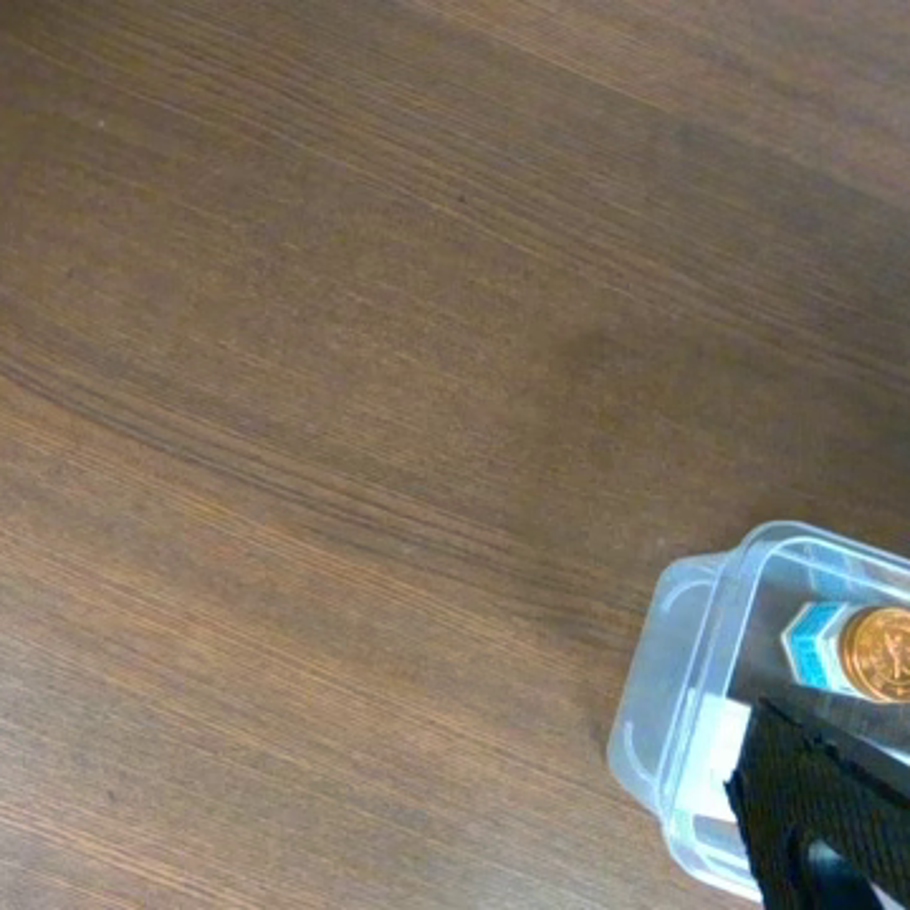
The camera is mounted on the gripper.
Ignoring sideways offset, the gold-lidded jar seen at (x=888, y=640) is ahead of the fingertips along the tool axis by 0.201 m.
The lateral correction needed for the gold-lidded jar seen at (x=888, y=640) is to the right.
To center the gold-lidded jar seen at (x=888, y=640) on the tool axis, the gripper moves 0.225 m right and 0.146 m down.
